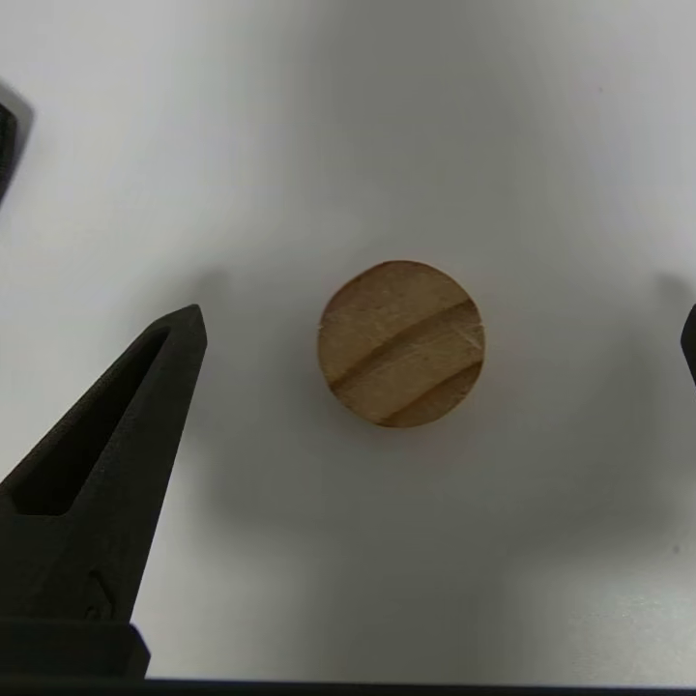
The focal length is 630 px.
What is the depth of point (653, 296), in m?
0.145
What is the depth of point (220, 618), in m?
0.143
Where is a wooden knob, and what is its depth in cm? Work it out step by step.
Position in the image: (402, 334)
Edge pixels: (337, 398), (464, 291)
Size in pixels = √((464 - 337)² + (398 - 291)²) = 166 px
Real size ≈ 3.4 cm
Depth = focal length · real size / size in pixels = 630 · 3.4 / 166 = 12.9 cm
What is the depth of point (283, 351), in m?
0.149
